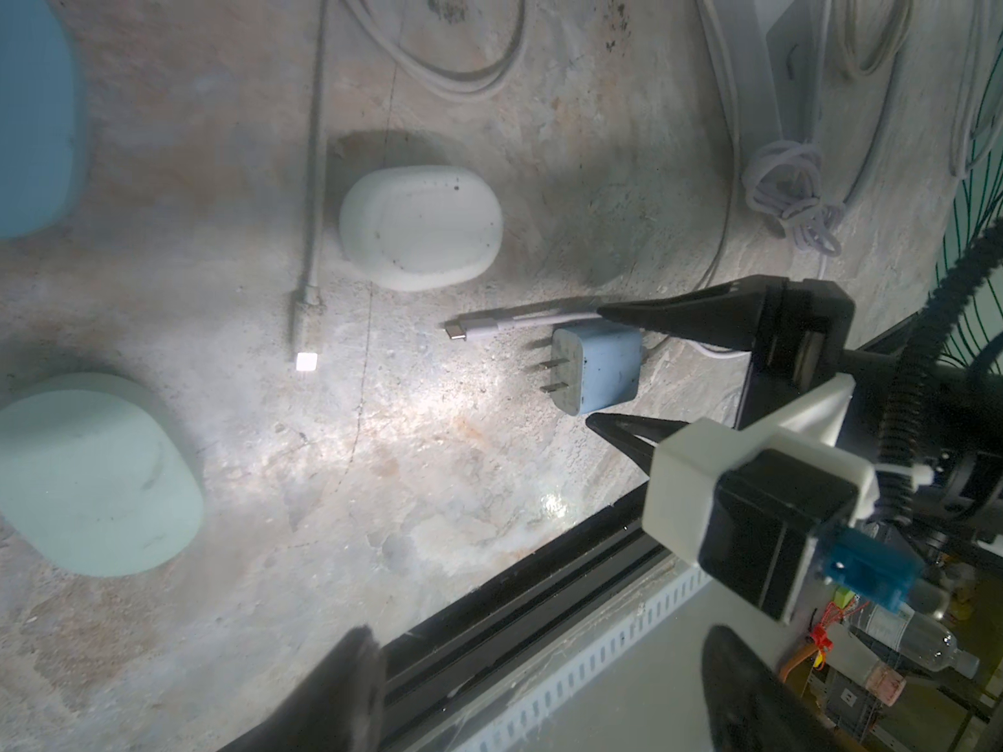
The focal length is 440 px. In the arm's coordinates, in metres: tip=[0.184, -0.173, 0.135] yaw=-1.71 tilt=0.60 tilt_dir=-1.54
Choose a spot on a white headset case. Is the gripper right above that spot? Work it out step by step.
White headset case: pixel (420, 228)
Going straight down, the gripper lands at: (372, 420)
Offset right in the picture ≈ 0.020 m
Offset up in the picture ≈ 0.078 m
Picture right, in the arm's axes = (cos(yaw), sin(yaw)) = (cos(-1.71), sin(-1.71)) = (-0.139, -0.990)
Picture up, in the arm's axes = (-sin(yaw), cos(yaw)) = (0.990, -0.139)
Move = offset right * picture right + offset up * picture up = 0.020 * (-0.139, -0.990) + 0.078 * (0.990, -0.139) = (0.074, -0.031) m
New position = tip + move = (0.184, -0.173) + (0.074, -0.031) = (0.258, -0.204) m
Distance to move = sqrt(0.074^2 + (-0.031)^2) = 0.080 m
Lined up (within 0.02 m)? 0.080 >= 0.02, so no
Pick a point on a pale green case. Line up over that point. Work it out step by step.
Pale green case: pixel (85, 474)
Going straight down, the gripper lands at: (372, 420)
Offset right in the picture ≈ -0.090 m
Offset up in the picture ≈ 0.011 m (measured parallel to the ground, though from here the point appears below the landing spot)
Picture right, in the arm's axes = (cos(yaw), sin(yaw)) = (cos(-1.71), sin(-1.71)) = (-0.139, -0.990)
Picture up, in the arm's axes = (-sin(yaw), cos(yaw)) = (0.990, -0.139)
Move = offset right * picture right + offset up * picture up = -0.090 * (-0.139, -0.990) + 0.011 * (0.990, -0.139) = (0.023, 0.088) m
New position = tip + move = (0.184, -0.173) + (0.023, 0.088) = (0.207, -0.085) m
Distance to move = sqrt(0.023^2 + 0.088^2) = 0.091 m
Already lined up (within 0.02 m)? 0.091 >= 0.02, so no
